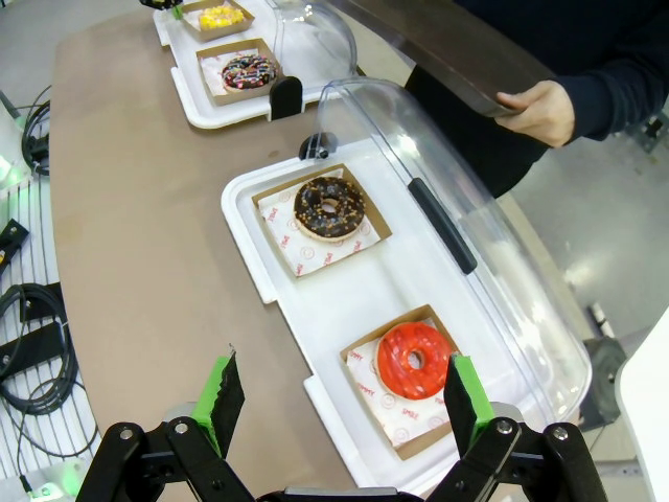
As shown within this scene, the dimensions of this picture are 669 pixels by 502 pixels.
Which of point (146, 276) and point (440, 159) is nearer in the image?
point (440, 159)

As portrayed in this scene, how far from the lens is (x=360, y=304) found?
1.541 ft

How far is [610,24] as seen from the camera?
1.133 feet

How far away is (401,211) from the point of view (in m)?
0.537

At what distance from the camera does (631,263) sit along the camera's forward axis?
1773mm

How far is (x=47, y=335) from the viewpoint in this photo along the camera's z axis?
0.497 m

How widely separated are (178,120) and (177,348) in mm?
367

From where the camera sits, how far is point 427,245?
52.0 centimetres

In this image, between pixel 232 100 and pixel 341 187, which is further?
pixel 232 100

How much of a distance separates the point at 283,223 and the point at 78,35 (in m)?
0.739

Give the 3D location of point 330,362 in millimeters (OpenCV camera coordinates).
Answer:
(-5, 119, 432)

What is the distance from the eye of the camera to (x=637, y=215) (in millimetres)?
1952

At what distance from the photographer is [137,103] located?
0.559 m

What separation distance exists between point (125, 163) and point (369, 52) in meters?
2.016

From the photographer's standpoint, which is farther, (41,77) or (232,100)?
(41,77)

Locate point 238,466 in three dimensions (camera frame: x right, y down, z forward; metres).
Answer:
(-0.108, 0.232, 0.372)

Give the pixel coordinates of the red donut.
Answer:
[415,361]

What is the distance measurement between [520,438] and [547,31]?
0.556m
